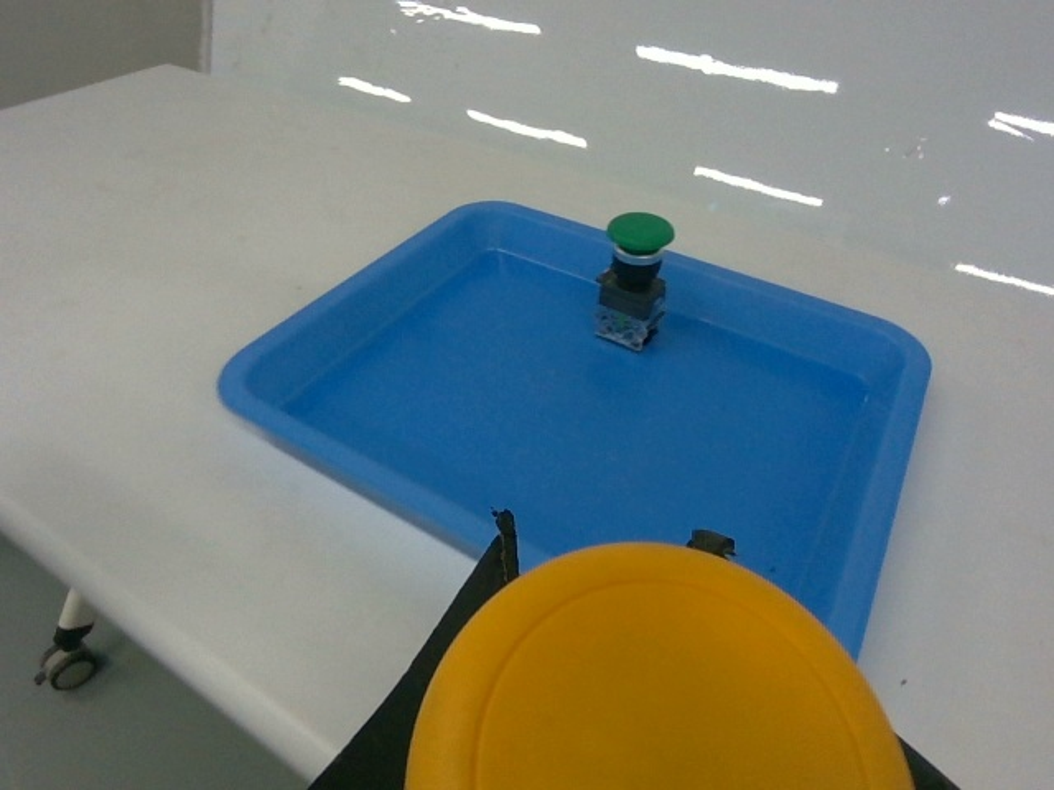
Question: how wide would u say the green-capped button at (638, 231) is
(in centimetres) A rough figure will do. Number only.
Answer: 4

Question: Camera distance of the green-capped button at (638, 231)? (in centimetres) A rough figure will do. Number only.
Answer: 37

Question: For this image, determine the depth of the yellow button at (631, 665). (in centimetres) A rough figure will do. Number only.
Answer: 7

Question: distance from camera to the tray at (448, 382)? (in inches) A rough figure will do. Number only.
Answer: 15

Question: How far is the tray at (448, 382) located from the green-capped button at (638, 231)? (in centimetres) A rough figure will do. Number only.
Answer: 14

